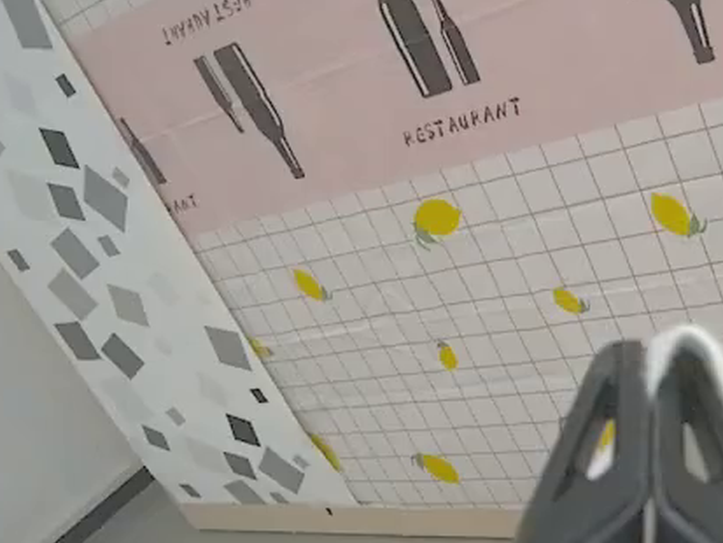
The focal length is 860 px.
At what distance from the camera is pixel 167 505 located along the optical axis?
214.5 cm

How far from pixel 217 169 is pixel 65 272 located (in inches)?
19.77

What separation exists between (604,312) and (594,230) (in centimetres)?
11.0

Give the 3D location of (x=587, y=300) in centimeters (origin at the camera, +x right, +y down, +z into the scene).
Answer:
(26.5, 3.4, 100.9)

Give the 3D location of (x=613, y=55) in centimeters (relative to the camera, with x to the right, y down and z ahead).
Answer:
(24.7, -21.8, 83.8)

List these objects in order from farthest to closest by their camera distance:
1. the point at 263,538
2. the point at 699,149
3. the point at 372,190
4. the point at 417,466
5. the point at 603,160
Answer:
1. the point at 263,538
2. the point at 417,466
3. the point at 372,190
4. the point at 603,160
5. the point at 699,149

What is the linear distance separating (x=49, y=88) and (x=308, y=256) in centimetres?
46.2

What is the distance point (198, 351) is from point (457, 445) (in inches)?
19.12

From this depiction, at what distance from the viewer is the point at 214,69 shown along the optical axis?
118.2cm

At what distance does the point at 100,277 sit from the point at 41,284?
0.183 meters

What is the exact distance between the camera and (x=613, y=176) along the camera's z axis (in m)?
0.904

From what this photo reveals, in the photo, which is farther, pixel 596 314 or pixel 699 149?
pixel 596 314

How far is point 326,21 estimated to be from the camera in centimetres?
103.7

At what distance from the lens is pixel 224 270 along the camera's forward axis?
1.390 meters

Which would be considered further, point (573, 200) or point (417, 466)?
point (417, 466)

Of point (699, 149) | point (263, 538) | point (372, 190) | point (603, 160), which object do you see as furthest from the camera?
point (263, 538)

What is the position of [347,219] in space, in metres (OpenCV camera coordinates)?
(-0.013, -0.067, 1.178)

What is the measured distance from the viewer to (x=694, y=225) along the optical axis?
870 millimetres

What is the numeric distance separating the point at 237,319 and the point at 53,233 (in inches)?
14.81

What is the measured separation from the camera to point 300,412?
4.825ft

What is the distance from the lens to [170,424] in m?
1.734

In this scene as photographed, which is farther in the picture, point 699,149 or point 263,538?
point 263,538

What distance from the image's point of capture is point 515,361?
1131 millimetres
